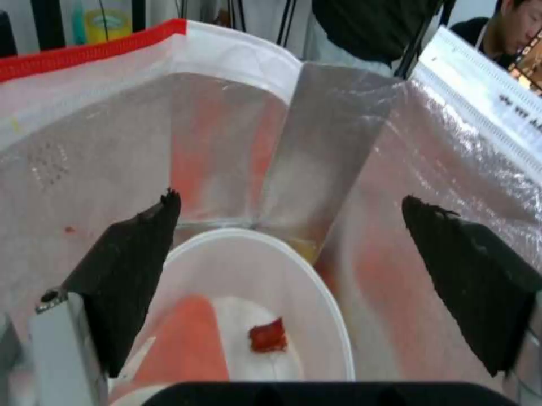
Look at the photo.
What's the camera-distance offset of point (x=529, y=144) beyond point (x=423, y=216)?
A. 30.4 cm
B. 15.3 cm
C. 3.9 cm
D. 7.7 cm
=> D. 7.7 cm
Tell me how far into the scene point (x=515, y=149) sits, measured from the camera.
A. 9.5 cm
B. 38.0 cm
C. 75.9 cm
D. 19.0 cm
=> D. 19.0 cm
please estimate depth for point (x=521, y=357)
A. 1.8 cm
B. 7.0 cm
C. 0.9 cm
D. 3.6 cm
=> B. 7.0 cm
